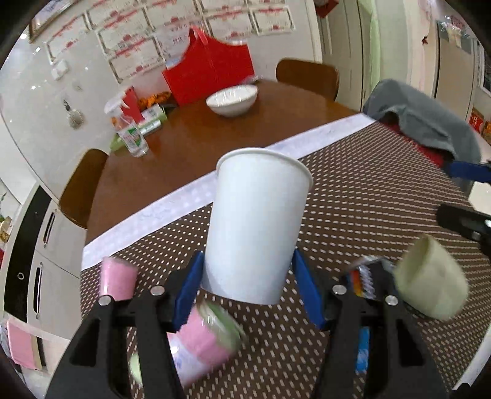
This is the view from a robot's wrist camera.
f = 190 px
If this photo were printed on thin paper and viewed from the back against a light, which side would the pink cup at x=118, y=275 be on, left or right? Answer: Right.
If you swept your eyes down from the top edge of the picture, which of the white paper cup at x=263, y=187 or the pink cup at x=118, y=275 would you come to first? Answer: The white paper cup.
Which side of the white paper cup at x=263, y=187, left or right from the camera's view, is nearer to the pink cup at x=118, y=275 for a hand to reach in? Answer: Left.
